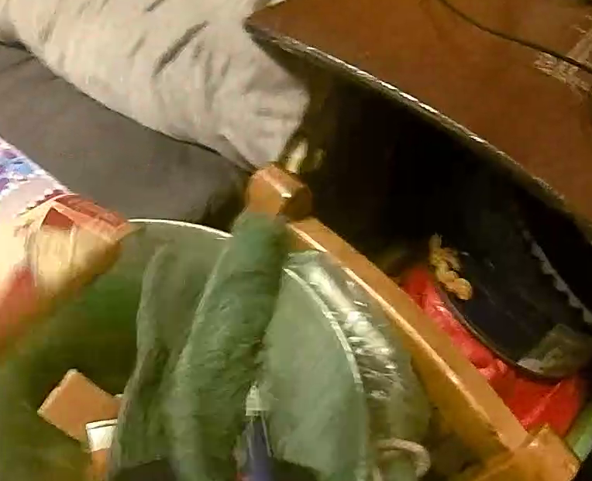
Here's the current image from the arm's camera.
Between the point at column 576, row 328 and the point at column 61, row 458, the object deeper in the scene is the point at column 576, row 328.
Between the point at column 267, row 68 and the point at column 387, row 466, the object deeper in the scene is the point at column 267, row 68.
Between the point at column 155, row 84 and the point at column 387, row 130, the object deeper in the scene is the point at column 387, row 130.
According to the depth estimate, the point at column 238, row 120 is 36.5 centimeters from the camera.
